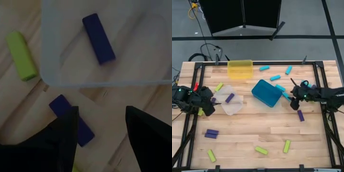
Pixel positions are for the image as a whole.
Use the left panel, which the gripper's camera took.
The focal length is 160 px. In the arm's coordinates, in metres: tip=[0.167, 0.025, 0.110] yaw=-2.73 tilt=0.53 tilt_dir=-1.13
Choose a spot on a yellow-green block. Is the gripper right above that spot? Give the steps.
Yellow-green block: at (21, 56)
Where the gripper would land: (96, 115)
Error right in the picture: about -0.112 m
Error up in the picture: about 0.087 m
Picture right, in the arm's axes = (cos(yaw), sin(yaw)) = (cos(-2.73), sin(-2.73)) = (-0.916, -0.400)
Picture up, in the arm's axes = (-sin(yaw), cos(yaw)) = (0.400, -0.916)
Move = error right * picture right + error up * picture up = -0.112 * (-0.916, -0.400) + 0.087 * (0.400, -0.916) = (0.137, -0.035) m
New position = tip + move = (0.167, 0.025) + (0.137, -0.035) = (0.304, -0.010) m
Length of the move = sqrt(0.137^2 + (-0.035)^2) = 0.141 m
Lined up (within 0.02 m)? 0.141 >= 0.02, so no
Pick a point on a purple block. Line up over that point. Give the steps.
Purple block: at (99, 38)
Where the gripper would land: (96, 115)
Error right in the picture: about 0.005 m
Error up in the picture: about 0.110 m
Picture right, in the arm's axes = (cos(yaw), sin(yaw)) = (cos(-2.73), sin(-2.73)) = (-0.916, -0.400)
Picture up, in the arm's axes = (-sin(yaw), cos(yaw)) = (0.400, -0.916)
Move = error right * picture right + error up * picture up = 0.005 * (-0.916, -0.400) + 0.110 * (0.400, -0.916) = (0.039, -0.103) m
New position = tip + move = (0.167, 0.025) + (0.039, -0.103) = (0.206, -0.078) m
Length of the move = sqrt(0.039^2 + (-0.103)^2) = 0.110 m
Lined up before the move (within 0.02 m)? 0.110 >= 0.02, so no
